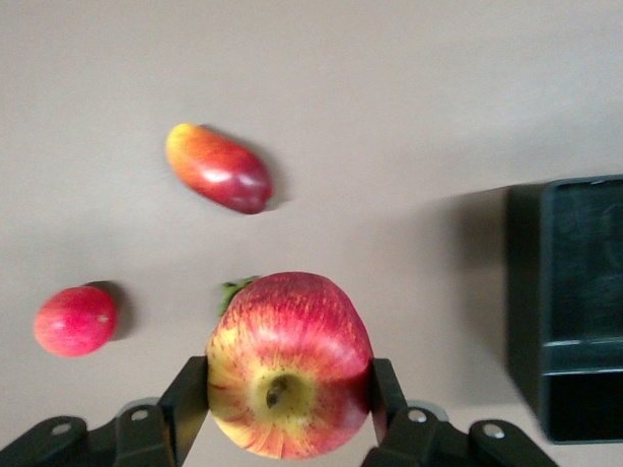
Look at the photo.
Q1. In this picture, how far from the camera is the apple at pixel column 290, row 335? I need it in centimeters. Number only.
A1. 14.3

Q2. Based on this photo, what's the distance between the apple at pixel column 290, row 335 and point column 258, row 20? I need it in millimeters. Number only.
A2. 371

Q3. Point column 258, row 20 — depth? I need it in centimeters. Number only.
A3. 40.7

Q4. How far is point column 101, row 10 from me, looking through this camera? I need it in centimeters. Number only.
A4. 41.6

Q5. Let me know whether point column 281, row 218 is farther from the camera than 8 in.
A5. yes

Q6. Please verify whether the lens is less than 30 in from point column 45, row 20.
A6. yes

